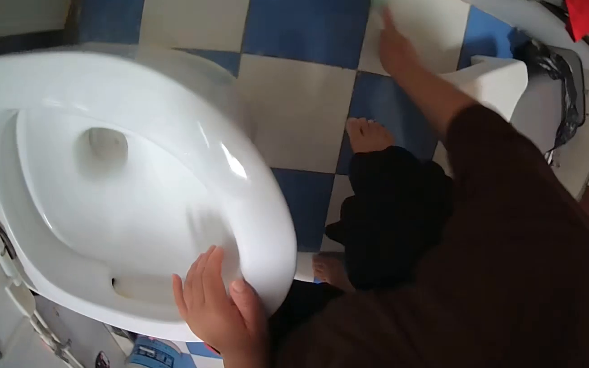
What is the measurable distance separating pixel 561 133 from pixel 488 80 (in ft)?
1.134

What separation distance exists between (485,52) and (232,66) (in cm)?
60.3

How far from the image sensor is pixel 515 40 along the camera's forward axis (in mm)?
481

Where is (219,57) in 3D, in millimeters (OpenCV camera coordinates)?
(-160, -251, 512)

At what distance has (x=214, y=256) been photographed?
29.6cm

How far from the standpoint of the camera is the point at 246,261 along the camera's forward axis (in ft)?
0.845

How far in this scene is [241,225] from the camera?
0.236m

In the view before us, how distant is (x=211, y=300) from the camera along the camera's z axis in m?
0.266

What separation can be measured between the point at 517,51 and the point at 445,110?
1.518 ft

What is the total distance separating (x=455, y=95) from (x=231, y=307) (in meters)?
0.396

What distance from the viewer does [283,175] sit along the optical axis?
643 millimetres

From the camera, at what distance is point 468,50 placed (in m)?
0.508

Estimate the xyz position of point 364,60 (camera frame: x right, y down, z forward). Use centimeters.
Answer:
(14.4, -25.9, 53.2)

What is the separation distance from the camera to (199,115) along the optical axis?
18.9cm

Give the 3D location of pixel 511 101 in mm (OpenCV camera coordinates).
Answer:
(425, -155, 407)

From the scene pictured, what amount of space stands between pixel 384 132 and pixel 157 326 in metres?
0.578

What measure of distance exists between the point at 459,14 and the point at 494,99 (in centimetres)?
24.6

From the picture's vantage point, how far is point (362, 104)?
0.580m
